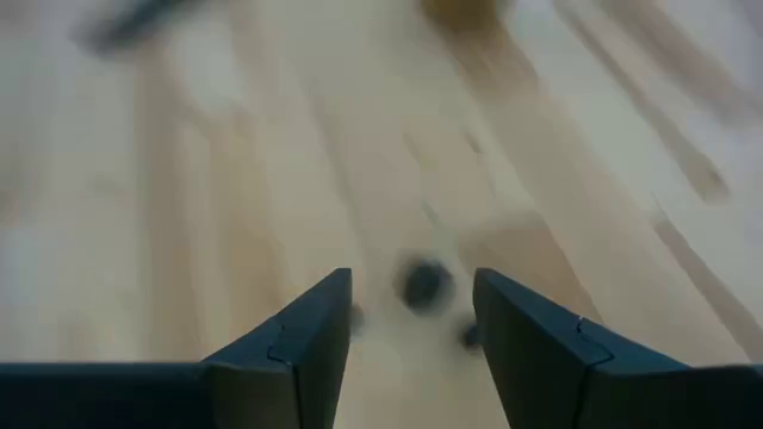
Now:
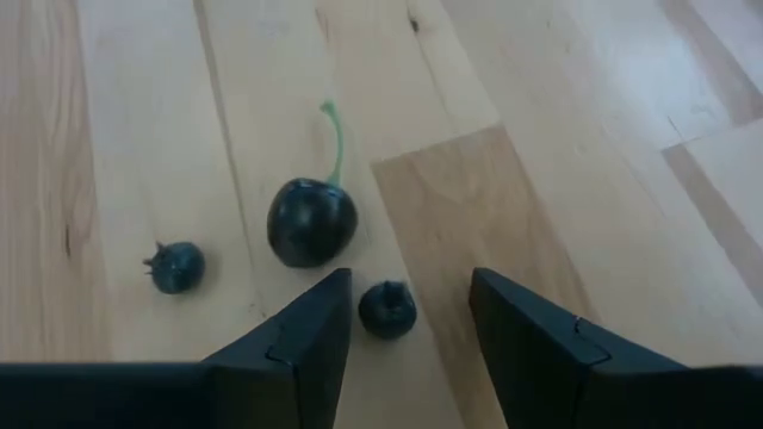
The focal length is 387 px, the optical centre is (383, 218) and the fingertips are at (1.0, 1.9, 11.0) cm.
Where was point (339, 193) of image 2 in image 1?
[434, 260]
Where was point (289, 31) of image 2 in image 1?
[389, 154]
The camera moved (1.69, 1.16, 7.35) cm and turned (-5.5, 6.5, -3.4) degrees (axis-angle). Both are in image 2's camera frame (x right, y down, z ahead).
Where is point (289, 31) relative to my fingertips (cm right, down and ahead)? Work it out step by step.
Match in image 1: (389, 154)
Lens distortion: small
Corrected for the turn = (389, 154) rotated by (5.5, -6.5, 3.4) degrees = (350, 114)
Disparity in y = 114 - 31 = 83 px
Pixels from centre = 114 - 218 = -104 px
Depth = (focal length × move down - pixels from centre × move ahead) / disparity = (387 × 1.16 - (-104) × 7.35) / 83 = (448.92 - (-764.4)) / 83 = 1213.32 / 83 = 14.6 cm
Right of the camera = (x - centre x) × depth / focal length = (289 - 383) × 14.6 / 387 = -3.5 cm
Down from the camera = (y - centre y) × depth / focal length = (31 - 218) × 14.6 / 387 = -7.1 cm
From the fingertips = (right, down, depth) - fingertips = (-3.5, -7.1, 14.6) - (1.0, 1.9, 11.0) = (-4.5, -9.0, 3.6) cm
Would closing now pinch that exact spot? no
